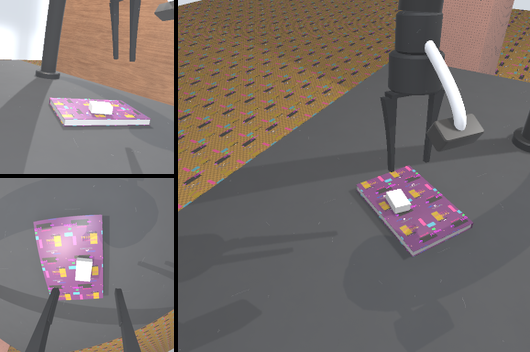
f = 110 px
Q: In terms of distance from the camera, by what margin does the spot at column 31, row 329 exceed the spot at column 130, row 215?
A: 169mm
Q: Please identify which of the spot at column 101, row 347 and the book near column 65, row 251 is nearest the camera.
A: the book near column 65, row 251
Q: How far does the block near column 83, row 269 lie from the point of view of this shot?
A: 216mm
Q: The spot at column 61, row 315 vs the spot at column 153, row 242: is the first one nearer the camera?
A: no
Q: Tell me how far into the scene the spot at column 26, row 305 sits, measured from the camera.
A: 308mm
